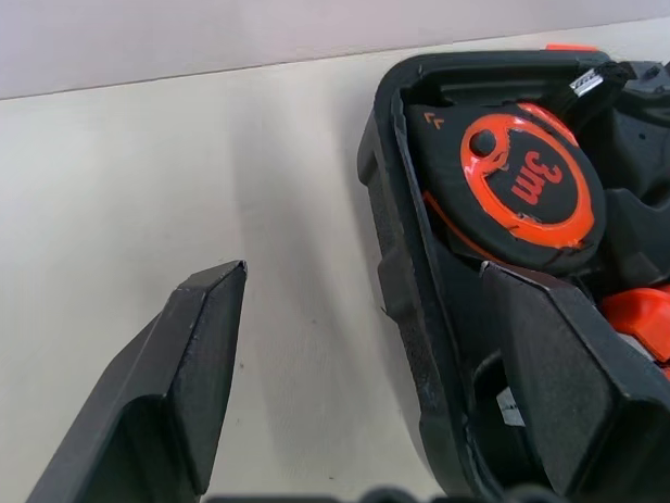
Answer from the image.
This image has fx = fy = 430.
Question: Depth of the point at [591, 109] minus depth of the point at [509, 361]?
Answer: 0.086 m

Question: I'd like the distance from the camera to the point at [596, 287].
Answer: 0.159 m

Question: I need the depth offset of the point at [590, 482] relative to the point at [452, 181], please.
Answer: -0.070 m

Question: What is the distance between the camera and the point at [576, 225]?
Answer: 0.142 m

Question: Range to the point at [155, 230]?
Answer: 0.140 m

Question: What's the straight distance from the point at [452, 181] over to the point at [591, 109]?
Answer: 0.087 m

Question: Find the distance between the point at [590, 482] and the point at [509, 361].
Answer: 0.027 m

